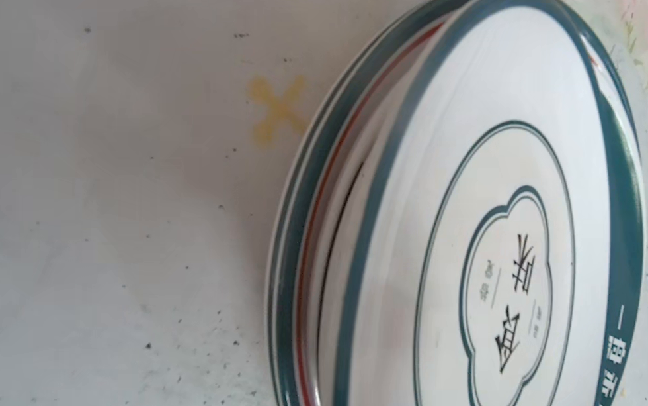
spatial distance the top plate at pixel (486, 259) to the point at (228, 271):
3 inches
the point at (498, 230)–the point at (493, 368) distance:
2 inches
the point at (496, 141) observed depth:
6 inches
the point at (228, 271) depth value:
6 inches
